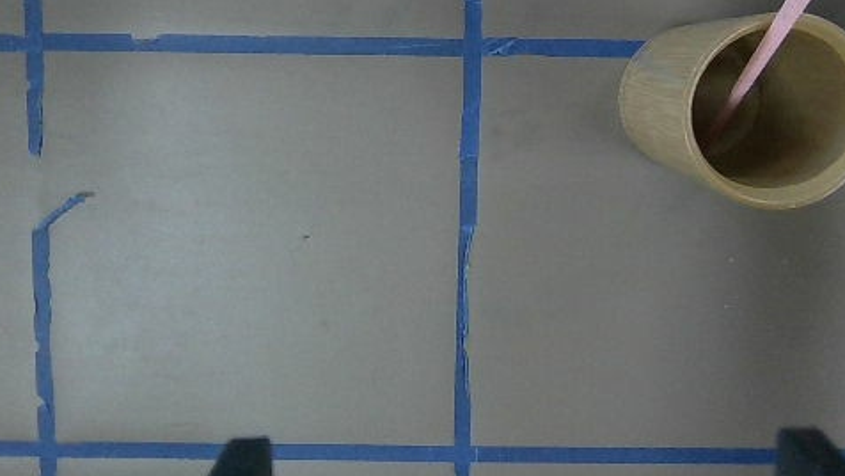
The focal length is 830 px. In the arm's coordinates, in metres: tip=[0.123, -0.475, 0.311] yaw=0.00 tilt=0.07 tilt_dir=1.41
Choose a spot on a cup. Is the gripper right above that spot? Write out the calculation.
Cup: at (799, 135)
Where the gripper would land: (475, 230)
Error right in the image ≈ 0.157 m
Error up in the image ≈ 0.053 m
Image right, in the arm's axes = (cos(yaw), sin(yaw)) = (cos(0.00), sin(0.00)) = (1.000, 0.000)
Image up, in the arm's axes = (-sin(yaw), cos(yaw)) = (0.000, 1.000)
Move = error right * image right + error up * image up = 0.157 * (1.000, 0.000) + 0.053 * (0.000, 1.000) = (0.157, 0.053) m
Goal = tip + move = (0.123, -0.475) + (0.157, 0.053) = (0.280, -0.422) m
Distance to move = sqrt(0.157^2 + 0.053^2) = 0.166 m
Lined up (within 0.02 m)? 0.166 >= 0.02, so no
